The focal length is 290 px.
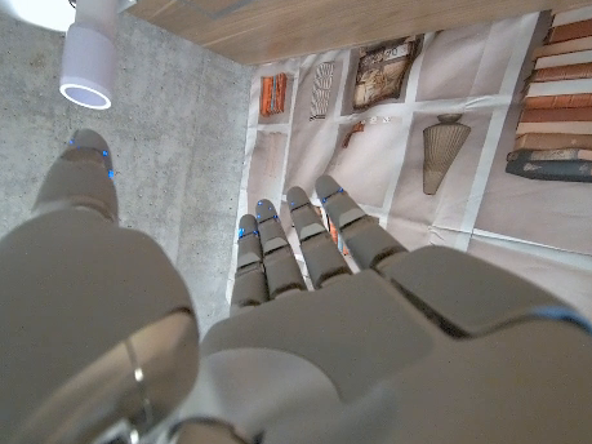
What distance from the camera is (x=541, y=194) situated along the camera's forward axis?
0.479 m

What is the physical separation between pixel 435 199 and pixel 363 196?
0.154 metres

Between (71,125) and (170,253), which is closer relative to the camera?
(71,125)

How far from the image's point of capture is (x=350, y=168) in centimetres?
70.5

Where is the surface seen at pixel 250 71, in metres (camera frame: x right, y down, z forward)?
(-0.165, -0.488, 1.005)

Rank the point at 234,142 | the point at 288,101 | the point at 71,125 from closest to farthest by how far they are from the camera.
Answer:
1. the point at 71,125
2. the point at 288,101
3. the point at 234,142

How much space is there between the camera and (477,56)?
0.544 m

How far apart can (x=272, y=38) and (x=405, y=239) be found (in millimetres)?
550

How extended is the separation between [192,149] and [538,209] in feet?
2.779

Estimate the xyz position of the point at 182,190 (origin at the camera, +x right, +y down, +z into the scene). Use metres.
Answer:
(-0.388, -0.099, 0.928)

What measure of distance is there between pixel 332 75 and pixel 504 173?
0.448m

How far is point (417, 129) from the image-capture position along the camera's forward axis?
61.1 cm

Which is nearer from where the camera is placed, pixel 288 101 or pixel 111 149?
pixel 111 149

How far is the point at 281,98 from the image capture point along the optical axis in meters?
0.911

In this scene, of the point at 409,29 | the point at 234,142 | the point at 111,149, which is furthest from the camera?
the point at 234,142

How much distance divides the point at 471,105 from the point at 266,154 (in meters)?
0.574

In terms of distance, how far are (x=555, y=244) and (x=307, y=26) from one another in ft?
1.865

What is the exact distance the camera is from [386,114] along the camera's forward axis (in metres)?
0.645

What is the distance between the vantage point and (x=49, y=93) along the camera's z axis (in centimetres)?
62.3

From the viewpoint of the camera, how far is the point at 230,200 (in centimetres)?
107.2

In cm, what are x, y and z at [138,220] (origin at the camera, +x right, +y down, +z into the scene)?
(-50.2, -0.6, 84.7)

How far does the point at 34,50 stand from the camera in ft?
1.924

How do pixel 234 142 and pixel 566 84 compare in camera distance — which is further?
pixel 234 142
